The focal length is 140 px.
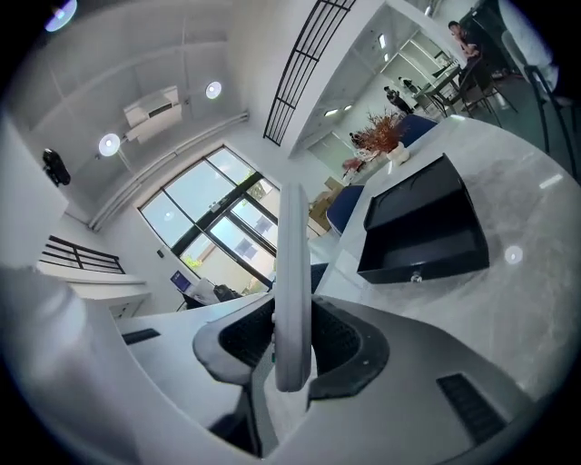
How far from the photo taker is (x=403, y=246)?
0.261 metres

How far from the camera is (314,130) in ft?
14.179

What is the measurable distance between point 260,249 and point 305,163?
131.44 inches

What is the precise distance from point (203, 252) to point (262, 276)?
1663 millimetres

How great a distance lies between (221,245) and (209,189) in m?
1.665

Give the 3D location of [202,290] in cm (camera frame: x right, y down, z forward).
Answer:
(-187.3, 133.0, 244.5)

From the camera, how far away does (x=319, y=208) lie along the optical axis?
328.7 cm

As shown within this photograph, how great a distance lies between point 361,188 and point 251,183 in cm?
376.9

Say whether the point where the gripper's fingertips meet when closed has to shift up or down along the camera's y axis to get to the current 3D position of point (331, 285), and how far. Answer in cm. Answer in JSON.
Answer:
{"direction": "down", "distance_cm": 13.6}

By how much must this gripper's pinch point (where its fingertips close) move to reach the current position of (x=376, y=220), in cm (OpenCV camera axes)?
(22.6, -7.1, 21.5)

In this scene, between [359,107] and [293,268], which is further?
[359,107]

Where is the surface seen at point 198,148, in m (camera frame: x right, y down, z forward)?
(-2.891, -2.442, 3.413)

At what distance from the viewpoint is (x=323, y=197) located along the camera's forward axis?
3546 mm

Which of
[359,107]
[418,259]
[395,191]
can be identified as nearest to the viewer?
[418,259]

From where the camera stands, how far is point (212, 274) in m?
3.056

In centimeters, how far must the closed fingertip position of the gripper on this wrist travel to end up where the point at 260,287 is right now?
373.1

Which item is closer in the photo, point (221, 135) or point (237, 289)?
point (237, 289)

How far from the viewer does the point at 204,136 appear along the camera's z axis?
3379 mm

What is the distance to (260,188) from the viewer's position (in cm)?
404.9

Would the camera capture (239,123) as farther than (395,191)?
Yes

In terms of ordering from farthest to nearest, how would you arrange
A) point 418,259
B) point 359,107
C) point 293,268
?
point 359,107 > point 418,259 > point 293,268

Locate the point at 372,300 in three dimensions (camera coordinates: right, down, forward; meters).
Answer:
(0.173, 0.156, 0.247)

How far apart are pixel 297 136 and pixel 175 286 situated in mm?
5213

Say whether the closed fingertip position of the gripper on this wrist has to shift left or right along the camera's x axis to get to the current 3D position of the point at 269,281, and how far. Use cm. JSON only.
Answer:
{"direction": "left", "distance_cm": 59.6}

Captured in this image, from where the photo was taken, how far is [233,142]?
155.35 inches

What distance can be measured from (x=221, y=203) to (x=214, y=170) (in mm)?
1192

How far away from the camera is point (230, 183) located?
12.365ft
